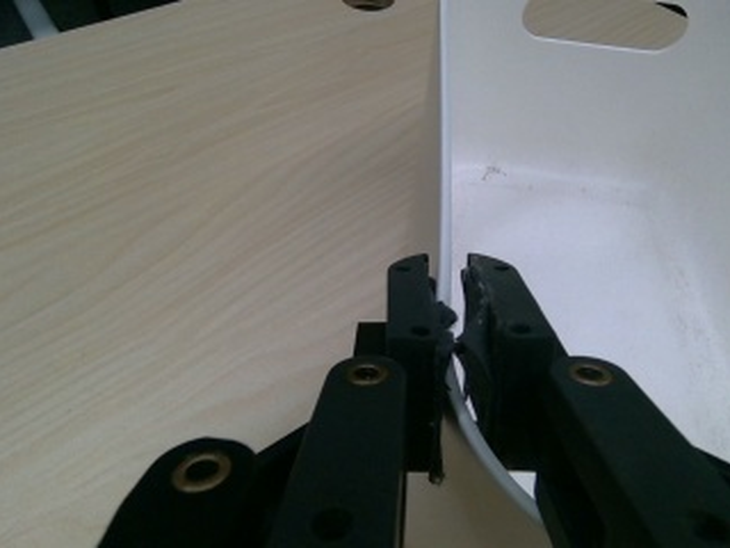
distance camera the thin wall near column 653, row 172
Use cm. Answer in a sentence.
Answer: I'd estimate 29.1 cm.
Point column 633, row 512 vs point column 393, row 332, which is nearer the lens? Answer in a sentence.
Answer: It's point column 633, row 512.
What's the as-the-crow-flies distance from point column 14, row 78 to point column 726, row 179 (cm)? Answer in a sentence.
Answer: I'd say 46.7 cm.
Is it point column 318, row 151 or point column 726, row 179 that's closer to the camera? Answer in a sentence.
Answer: It looks like point column 726, row 179 is nearer.
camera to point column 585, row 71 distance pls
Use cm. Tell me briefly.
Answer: Roughly 27.3 cm from the viewpoint.
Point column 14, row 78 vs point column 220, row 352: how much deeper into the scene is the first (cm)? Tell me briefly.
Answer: Close to 12.9 cm.
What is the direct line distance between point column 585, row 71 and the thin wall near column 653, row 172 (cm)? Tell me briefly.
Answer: About 7.6 cm apart.
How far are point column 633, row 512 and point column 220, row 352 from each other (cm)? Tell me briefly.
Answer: Looks like 21.5 cm.
